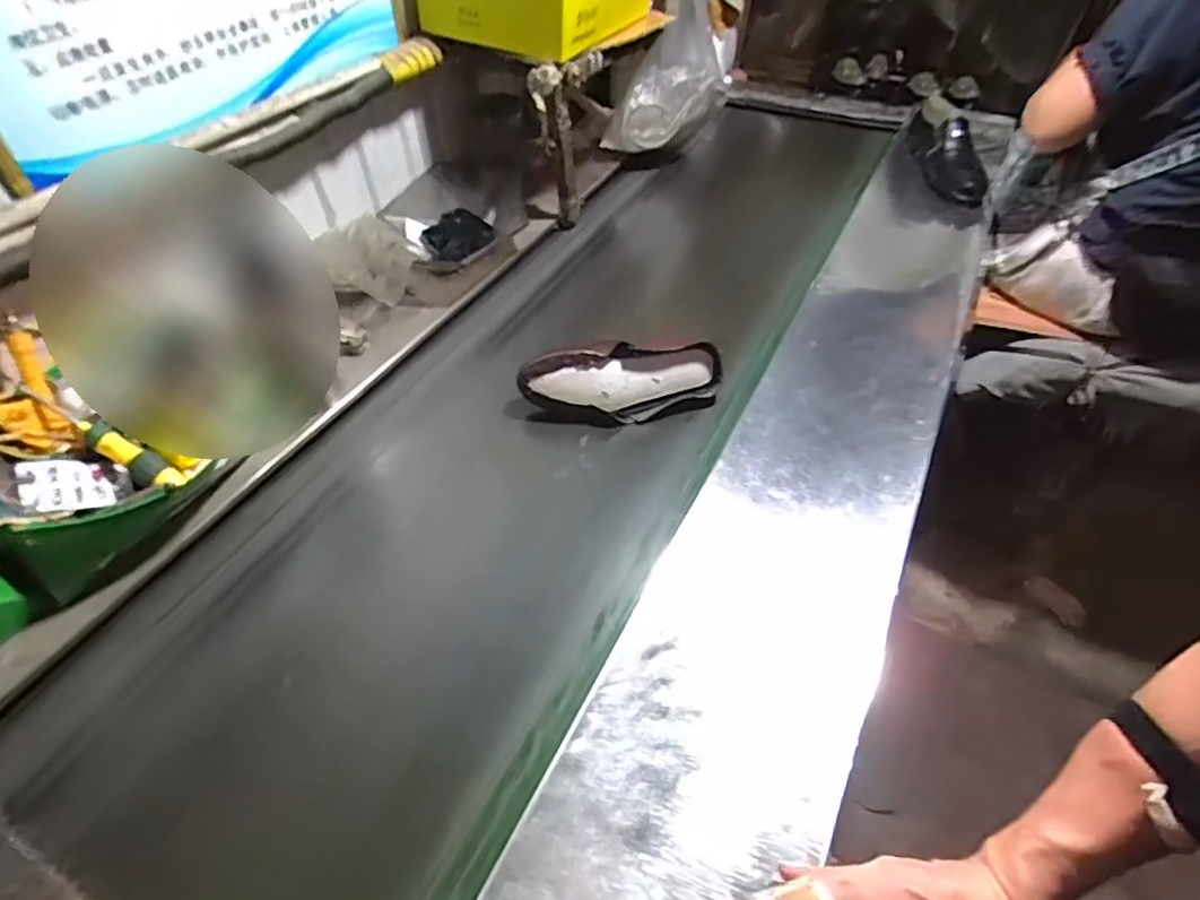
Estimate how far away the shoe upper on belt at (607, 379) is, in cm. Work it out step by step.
Opposite edges: (521, 395), (722, 371)
Actual size: about 27.2 cm
Size in pixels = sqrt((722 - 521)^2 + (395 - 371)^2) = 202 px
Focal length: about 650 px
Distance from the camera = focal length * actual size / size in pixels = 650 * 27.2 / 202 = 87.5 cm
